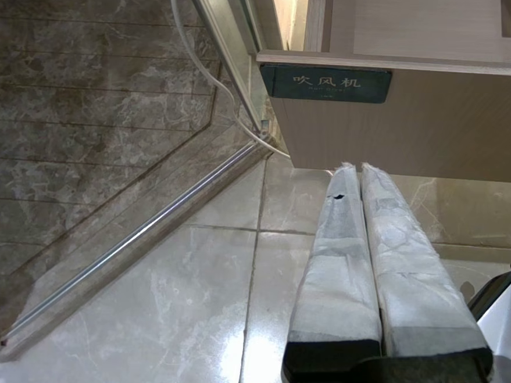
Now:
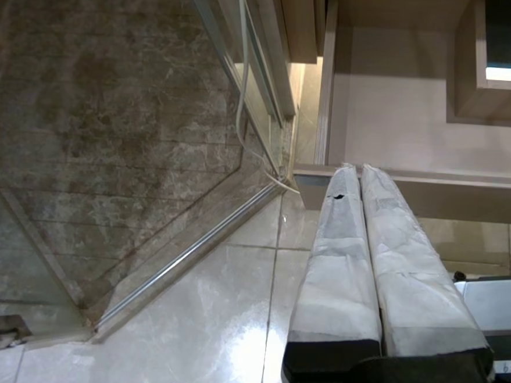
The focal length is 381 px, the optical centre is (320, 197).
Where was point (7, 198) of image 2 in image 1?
out of view
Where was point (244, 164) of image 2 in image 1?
[216, 120]
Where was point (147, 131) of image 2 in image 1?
[89, 78]
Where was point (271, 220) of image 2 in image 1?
[251, 193]
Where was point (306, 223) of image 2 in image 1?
[298, 197]
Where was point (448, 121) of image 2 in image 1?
[505, 34]
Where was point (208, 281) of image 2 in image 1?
[165, 274]
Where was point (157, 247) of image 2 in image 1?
[96, 229]
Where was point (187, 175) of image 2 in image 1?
[140, 134]
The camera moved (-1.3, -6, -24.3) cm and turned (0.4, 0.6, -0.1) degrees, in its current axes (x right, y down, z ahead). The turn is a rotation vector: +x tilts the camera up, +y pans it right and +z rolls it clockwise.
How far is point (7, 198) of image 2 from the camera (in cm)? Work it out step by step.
Same point in image 1: out of view, so can't triangulate
Estimated depth ≈ 96.0 cm
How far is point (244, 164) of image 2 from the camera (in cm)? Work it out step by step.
Same point in image 1: (216, 120)
Lens distortion: small
Corrected for the turn = (216, 120) rotated by (-0.4, -0.6, 0.1) degrees = (212, 122)
Shift in y = 122 − 164 = -42 px
Pixels from centre = 122 − 197 = -75 px
Depth = (focal length × move down − pixels from centre × move ahead) / shift = (381 × (-6) − (-75) × (-24.3)) / (-42) = (-2286 − 1822.5) / (-42) = -4108.5 / (-42) = 97.8 cm
